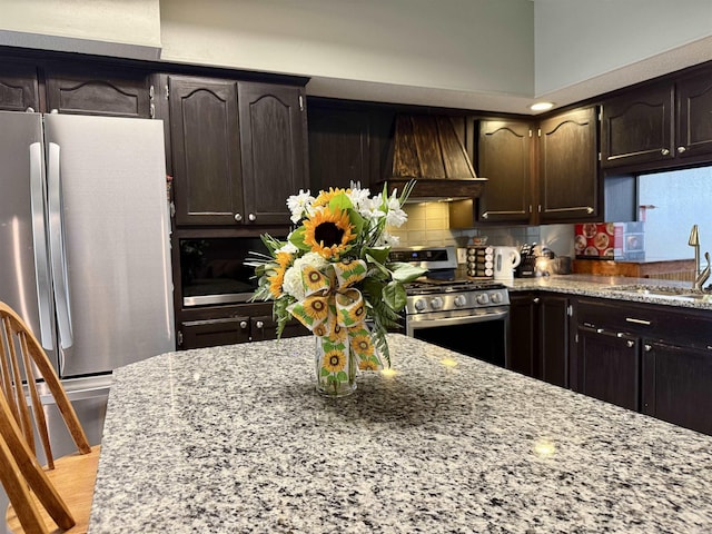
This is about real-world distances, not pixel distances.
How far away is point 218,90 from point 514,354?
98.2 inches

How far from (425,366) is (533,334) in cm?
227

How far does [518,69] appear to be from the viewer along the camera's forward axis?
316cm

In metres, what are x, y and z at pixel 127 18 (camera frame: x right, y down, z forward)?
(-1.03, -1.12, 2.15)

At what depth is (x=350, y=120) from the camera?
3.19 meters

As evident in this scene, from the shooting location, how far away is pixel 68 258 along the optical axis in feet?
6.44

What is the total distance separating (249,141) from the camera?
259 cm

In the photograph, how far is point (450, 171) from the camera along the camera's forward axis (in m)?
3.36

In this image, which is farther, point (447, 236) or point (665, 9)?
point (447, 236)

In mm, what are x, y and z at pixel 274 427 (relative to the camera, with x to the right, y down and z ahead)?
(-151, 297, 883)

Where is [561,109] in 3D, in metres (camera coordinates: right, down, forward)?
(1.50, -1.15, 3.49)

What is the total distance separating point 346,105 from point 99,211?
1743 mm

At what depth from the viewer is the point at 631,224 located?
11.3 ft

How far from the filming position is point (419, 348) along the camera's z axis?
149 cm

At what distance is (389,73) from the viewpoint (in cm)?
280

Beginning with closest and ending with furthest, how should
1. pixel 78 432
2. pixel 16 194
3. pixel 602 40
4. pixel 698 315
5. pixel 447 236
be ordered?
pixel 78 432
pixel 16 194
pixel 698 315
pixel 602 40
pixel 447 236

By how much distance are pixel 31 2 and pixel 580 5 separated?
2905 mm

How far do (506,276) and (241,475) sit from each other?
3.05 meters

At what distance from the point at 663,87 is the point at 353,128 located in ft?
6.13

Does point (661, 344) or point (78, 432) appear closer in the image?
point (78, 432)

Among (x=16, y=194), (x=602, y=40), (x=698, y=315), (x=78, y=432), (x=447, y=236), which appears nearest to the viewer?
(x=78, y=432)

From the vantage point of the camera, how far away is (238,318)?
101 inches
